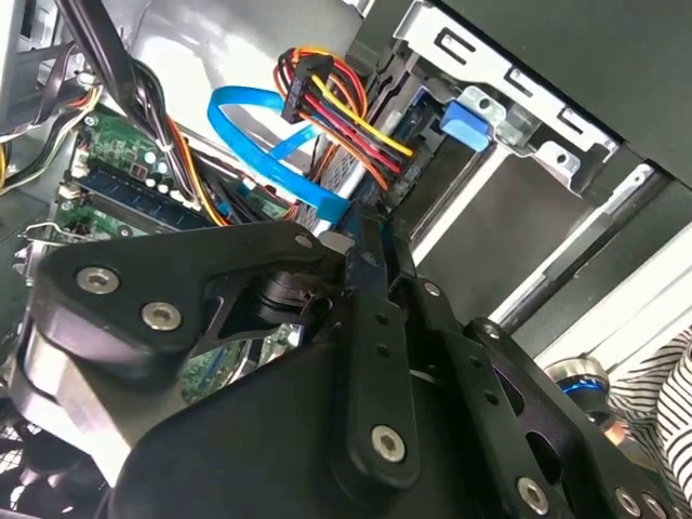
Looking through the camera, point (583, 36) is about 12 cm away.
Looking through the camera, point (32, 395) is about 7 cm away.
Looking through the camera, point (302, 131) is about 24 cm away.
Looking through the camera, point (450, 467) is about 7 cm away.
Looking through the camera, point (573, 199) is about 18 cm away.
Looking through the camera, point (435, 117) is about 15 cm away.
